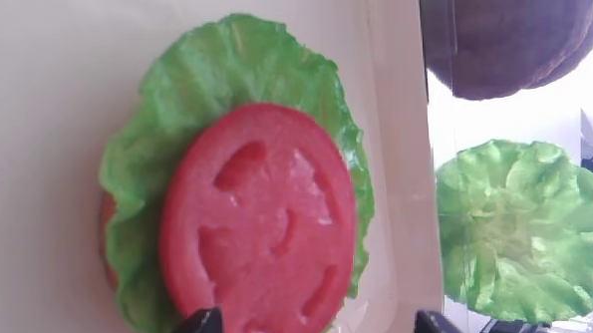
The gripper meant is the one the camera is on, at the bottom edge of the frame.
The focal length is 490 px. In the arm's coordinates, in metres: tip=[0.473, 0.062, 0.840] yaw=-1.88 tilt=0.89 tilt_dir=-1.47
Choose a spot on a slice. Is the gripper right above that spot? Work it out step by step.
Slice: pixel (258, 226)
Spot straight below the gripper: (235, 309)
Offset right in the picture ≈ 0.009 m
Offset up in the picture ≈ 0.024 m
Picture right, in the arm's axes = (cos(yaw), sin(yaw)) = (cos(-1.88), sin(-1.88)) = (-0.304, -0.953)
Picture up, in the arm's axes = (-sin(yaw), cos(yaw)) = (0.953, -0.304)
Move = offset right × picture right + offset up × picture up = 0.009 × (-0.304, -0.953) + 0.024 × (0.953, -0.304) = (0.020, -0.016) m
Goal = tip + move = (0.473, 0.062) + (0.020, -0.016) = (0.493, 0.046) m
Distance to move = √(0.020² + (-0.016)²) = 0.026 m
Lined up (within 0.02 m)? 0.026 ≥ 0.02, so no
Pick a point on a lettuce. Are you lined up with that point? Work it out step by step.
Lettuce: pixel (535, 244)
Spot straight below the gripper: (235, 309)
Offset right in the picture ≈ 0.211 m
Offset up in the picture ≈ 0.000 m
Picture right, in the arm's axes = (cos(yaw), sin(yaw)) = (cos(-1.88), sin(-1.88)) = (-0.304, -0.953)
Picture up, in the arm's axes = (-sin(yaw), cos(yaw)) = (0.953, -0.304)
Move = offset right × picture right + offset up × picture up = 0.211 × (-0.304, -0.953) + 0.000 × (0.953, -0.304) = (-0.064, -0.201) m
Goal = tip + move = (0.473, 0.062) + (-0.064, -0.201) = (0.409, -0.139) m
Distance to move = √((-0.064)² + (-0.201)²) = 0.211 m
Lined up (within 0.02 m)? 0.211 ≥ 0.02, so no
